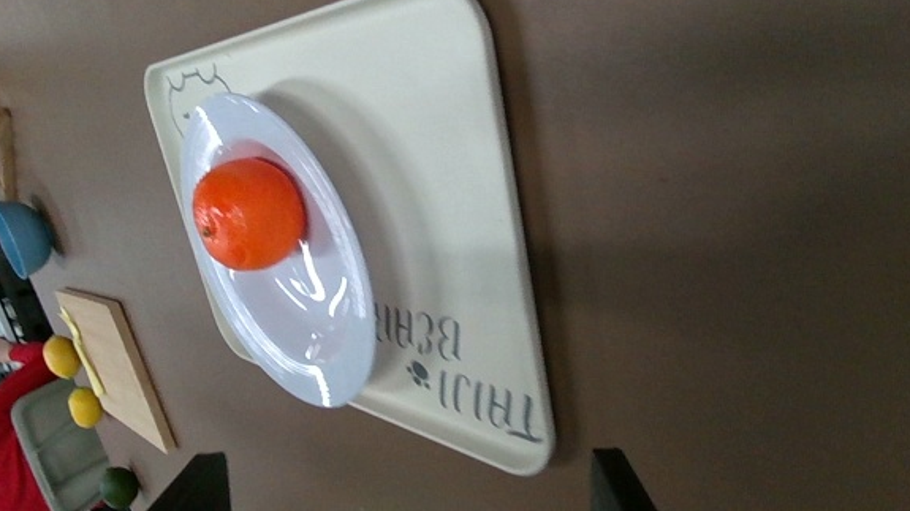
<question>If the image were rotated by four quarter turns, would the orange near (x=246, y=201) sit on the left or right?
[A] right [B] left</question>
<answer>B</answer>
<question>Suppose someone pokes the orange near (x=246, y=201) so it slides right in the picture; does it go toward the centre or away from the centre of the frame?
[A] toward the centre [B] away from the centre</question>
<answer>A</answer>
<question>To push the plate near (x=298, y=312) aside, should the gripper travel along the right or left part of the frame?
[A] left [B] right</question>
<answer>A</answer>
